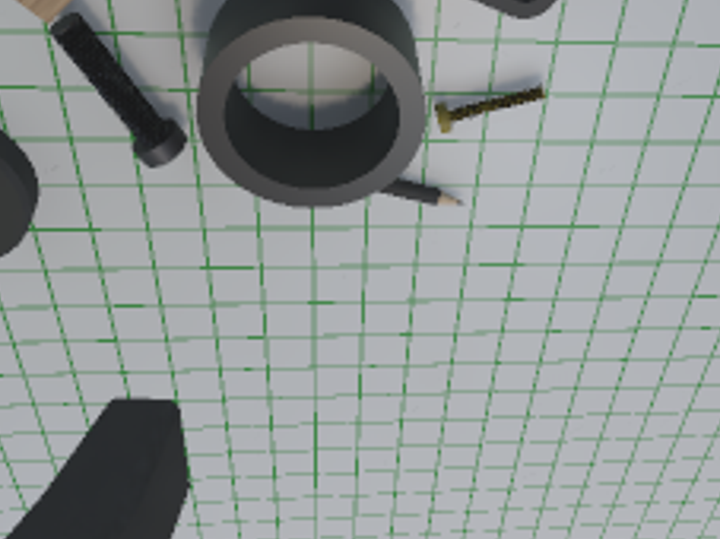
[INFO] pixel (236, 515) or the bolt seen at (483, 106) nearer camera: the bolt seen at (483, 106)
[INFO] depth at pixel (436, 321): 55.5 cm
[INFO] d(the bolt seen at (483, 106), pixel (677, 524)): 46.6 cm
[INFO] pixel (413, 496) observed depth: 68.6 cm
[INFO] camera depth of pixel (677, 524): 73.7 cm
[INFO] pixel (287, 11) camera range: 36.3 cm
[INFO] pixel (499, 109) vs pixel (52, 394) closest: pixel (499, 109)
[INFO] Euclidean distance pixel (499, 109) to pixel (52, 394): 33.8 cm
